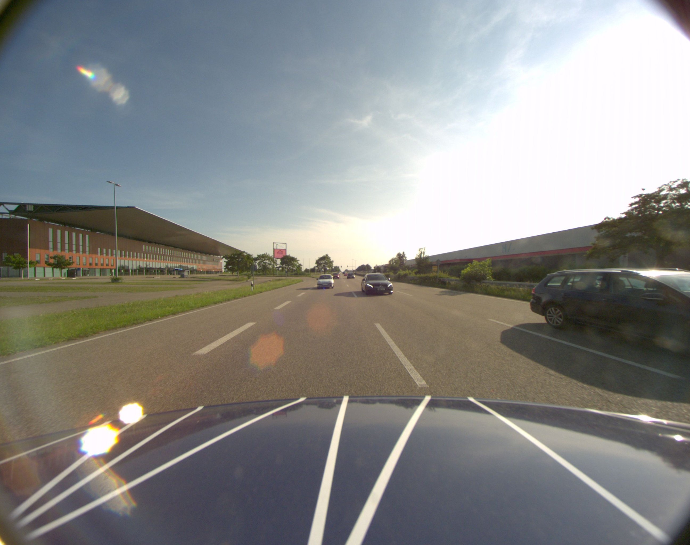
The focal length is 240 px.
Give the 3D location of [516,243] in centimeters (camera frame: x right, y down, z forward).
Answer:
(3934, -722, 5599)

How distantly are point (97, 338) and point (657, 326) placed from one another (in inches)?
509

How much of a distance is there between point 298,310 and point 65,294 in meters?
31.4

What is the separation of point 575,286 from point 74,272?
4136 inches

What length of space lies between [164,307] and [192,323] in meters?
4.49

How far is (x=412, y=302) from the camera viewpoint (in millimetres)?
12647

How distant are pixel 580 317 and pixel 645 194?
3382cm

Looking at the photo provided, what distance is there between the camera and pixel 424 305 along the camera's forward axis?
11.7 meters

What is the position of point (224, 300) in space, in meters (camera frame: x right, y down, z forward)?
(-7.34, 1.51, 14.62)

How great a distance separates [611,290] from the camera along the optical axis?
235 inches

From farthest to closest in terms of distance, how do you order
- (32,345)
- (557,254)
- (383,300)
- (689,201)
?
1. (557,254)
2. (689,201)
3. (383,300)
4. (32,345)

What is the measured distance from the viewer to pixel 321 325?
25.7 feet

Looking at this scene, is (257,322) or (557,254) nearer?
(257,322)

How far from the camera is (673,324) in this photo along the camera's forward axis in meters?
4.40

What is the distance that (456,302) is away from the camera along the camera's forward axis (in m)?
12.4

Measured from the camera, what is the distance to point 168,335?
7.04 meters

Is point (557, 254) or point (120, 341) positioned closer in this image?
point (120, 341)

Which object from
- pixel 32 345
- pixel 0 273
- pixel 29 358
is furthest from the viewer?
pixel 0 273

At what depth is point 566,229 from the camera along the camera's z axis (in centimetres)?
4336

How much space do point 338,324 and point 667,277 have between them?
13876 millimetres

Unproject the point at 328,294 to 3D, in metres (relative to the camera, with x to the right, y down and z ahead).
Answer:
(-1.34, 1.48, 18.10)

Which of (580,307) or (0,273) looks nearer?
(580,307)

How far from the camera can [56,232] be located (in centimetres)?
7420
